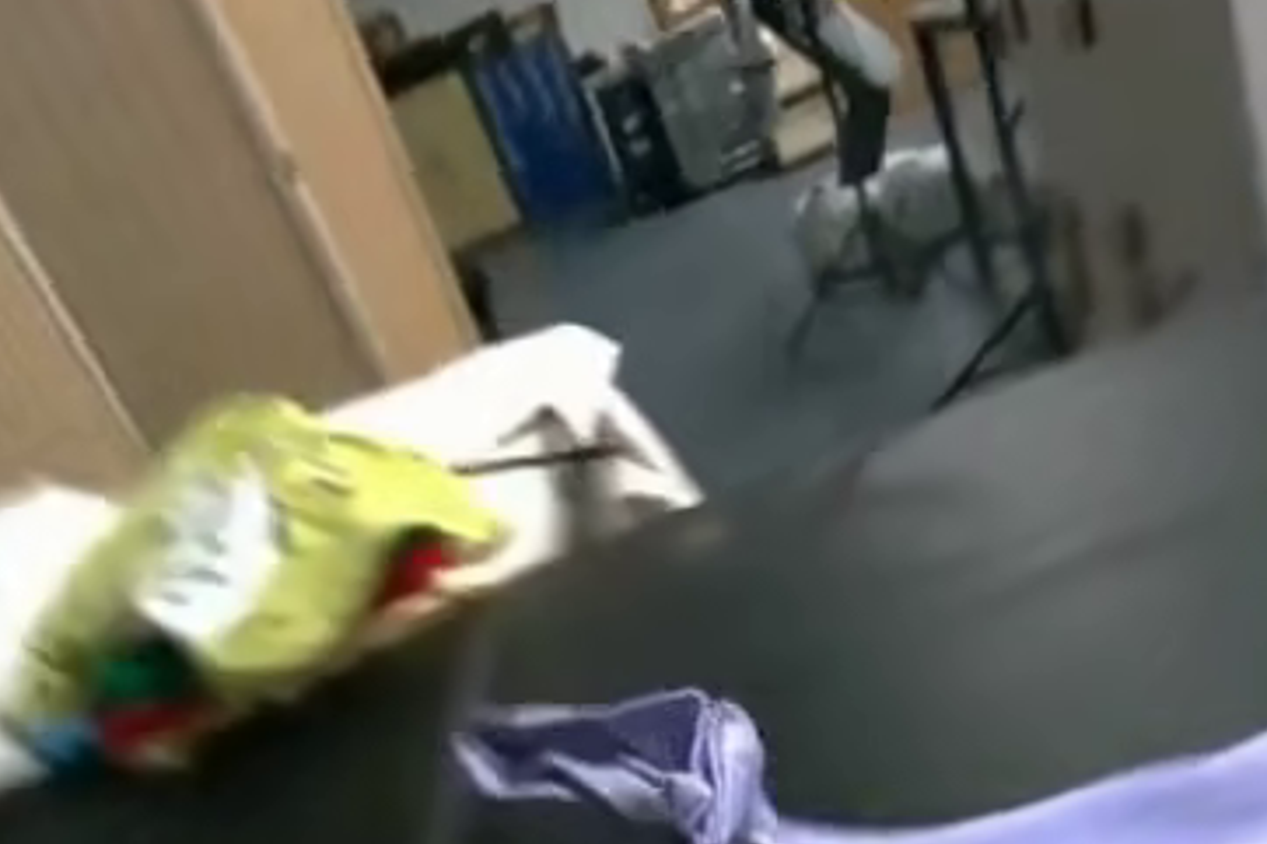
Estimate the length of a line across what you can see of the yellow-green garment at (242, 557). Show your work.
Actual size ≈ 30.9 cm
Endpoints: (15, 723), (391, 449)
Apparent size = sqrt((391 - 15)^2 + (723 - 449)^2) = 465 px
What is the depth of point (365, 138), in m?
2.273
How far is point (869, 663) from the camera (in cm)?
46.1
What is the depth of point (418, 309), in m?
2.316
